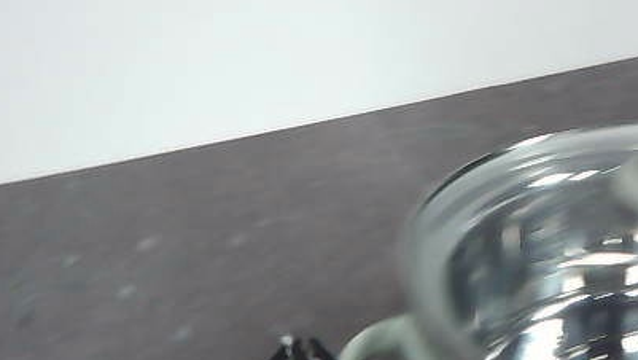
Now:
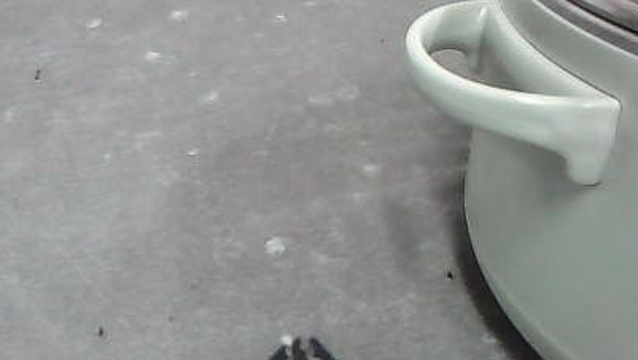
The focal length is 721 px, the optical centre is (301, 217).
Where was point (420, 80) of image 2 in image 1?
out of view
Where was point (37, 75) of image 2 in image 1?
[24, 322]
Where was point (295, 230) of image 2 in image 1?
out of view
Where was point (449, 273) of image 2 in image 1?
out of view
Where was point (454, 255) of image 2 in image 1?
out of view
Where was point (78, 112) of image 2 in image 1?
out of view
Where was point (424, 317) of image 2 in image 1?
out of view
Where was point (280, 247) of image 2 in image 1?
out of view
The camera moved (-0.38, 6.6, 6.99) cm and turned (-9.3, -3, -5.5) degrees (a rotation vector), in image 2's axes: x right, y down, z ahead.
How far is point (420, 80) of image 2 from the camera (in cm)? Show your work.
In image 1: out of view, so can't triangulate
Depth ~ 19.7 cm
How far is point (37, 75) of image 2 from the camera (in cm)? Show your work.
In image 1: (24, 322)
Lens distortion: small
With the camera's turn undone = (24, 322) rotated by (9.3, 3, 5.5) degrees = (65, 179)
Shift in y = 179 - 75 = 104 px
Pixels from centre = 179 - 217 = -38 px
Depth = (focal length * move down - pixels from centre * move ahead) / shift = (721 * 6.6 - (-38) * 6.99) / 104 = (4758.6 - (-265.62)) / 104 = 5024.22 / 104 = 48.3 cm
